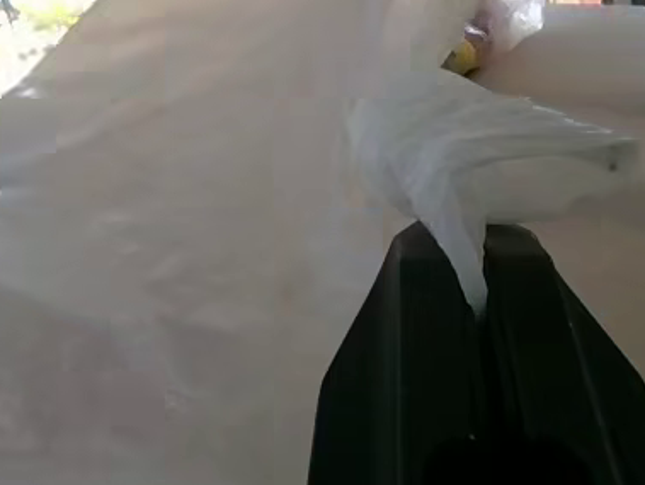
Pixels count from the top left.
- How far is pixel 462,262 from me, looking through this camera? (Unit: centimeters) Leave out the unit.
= 7
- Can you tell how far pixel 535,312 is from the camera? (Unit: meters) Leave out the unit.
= 0.07
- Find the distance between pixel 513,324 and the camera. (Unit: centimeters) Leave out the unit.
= 6
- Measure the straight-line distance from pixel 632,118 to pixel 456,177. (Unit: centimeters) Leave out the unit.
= 42
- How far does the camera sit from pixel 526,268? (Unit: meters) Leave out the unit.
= 0.07
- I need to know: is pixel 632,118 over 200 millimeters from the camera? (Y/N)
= Y
